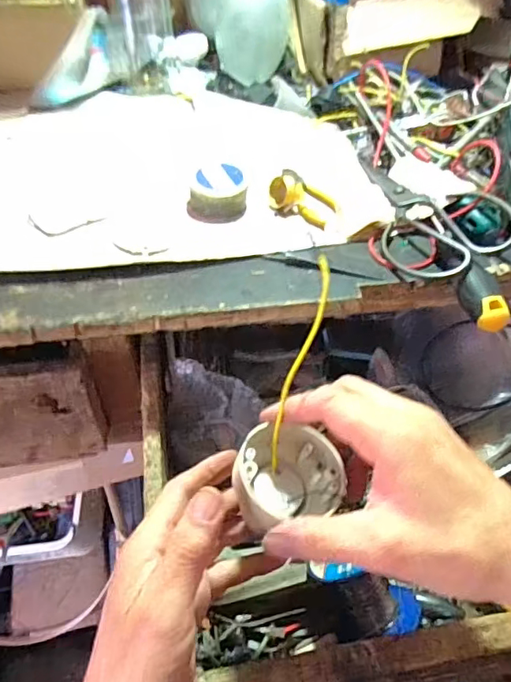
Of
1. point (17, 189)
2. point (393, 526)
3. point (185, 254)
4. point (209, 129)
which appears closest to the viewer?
point (393, 526)

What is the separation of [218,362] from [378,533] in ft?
0.979

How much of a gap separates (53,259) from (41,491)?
45.1cm

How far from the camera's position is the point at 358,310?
41.3cm

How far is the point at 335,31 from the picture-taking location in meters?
0.606

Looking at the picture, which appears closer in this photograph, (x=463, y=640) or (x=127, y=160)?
(x=463, y=640)

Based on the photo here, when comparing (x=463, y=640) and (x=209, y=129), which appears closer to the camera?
(x=463, y=640)

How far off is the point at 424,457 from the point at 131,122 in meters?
0.502

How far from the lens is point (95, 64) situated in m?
0.621

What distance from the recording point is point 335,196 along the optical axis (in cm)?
49.0

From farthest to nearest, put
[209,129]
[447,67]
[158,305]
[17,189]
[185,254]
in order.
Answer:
[447,67]
[209,129]
[17,189]
[185,254]
[158,305]

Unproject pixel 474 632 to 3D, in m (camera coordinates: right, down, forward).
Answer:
(0.136, 0.181, 0.323)

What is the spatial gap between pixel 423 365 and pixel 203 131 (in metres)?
0.344

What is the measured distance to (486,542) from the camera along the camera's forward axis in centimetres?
23.5

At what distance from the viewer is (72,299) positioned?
1.285 ft

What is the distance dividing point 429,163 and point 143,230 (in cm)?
28.3

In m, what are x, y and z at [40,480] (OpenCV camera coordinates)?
(-0.305, 0.197, 0.735)

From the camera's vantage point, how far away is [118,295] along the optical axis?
397mm

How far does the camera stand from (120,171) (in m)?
0.521

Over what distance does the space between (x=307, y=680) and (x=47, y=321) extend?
286mm

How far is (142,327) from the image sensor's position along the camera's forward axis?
1.272ft

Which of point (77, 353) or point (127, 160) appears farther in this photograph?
point (127, 160)

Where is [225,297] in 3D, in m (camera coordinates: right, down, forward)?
(-0.023, -0.033, 0.399)
